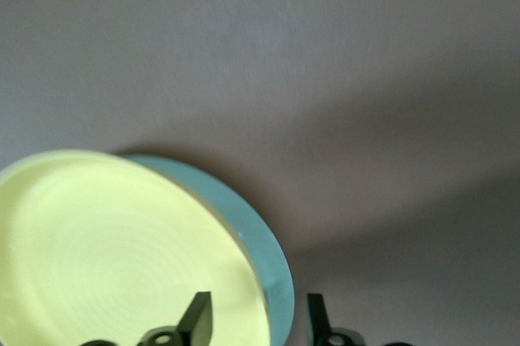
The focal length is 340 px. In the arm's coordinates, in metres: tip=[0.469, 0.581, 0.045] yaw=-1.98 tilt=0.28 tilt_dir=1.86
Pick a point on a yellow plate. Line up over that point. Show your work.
Yellow plate: at (110, 248)
Going straight down, the gripper lands at: (279, 270)
Gap right in the picture ~ -0.104 m
Gap up in the picture ~ 0.011 m
Picture right, in the arm's axes = (cos(yaw), sin(yaw)) = (cos(-1.98), sin(-1.98)) = (-0.398, -0.917)
Picture up, in the arm's axes = (-sin(yaw), cos(yaw)) = (0.917, -0.398)
Move = gap right * picture right + gap up * picture up = -0.104 * (-0.398, -0.917) + 0.011 * (0.917, -0.398) = (0.051, 0.091) m
New position = tip + move = (0.469, 0.581) + (0.051, 0.091) = (0.520, 0.672) m
Distance to move = sqrt(0.051**2 + 0.091**2) = 0.104 m
Lined up before moving (within 0.02 m)? 0.104 >= 0.02, so no
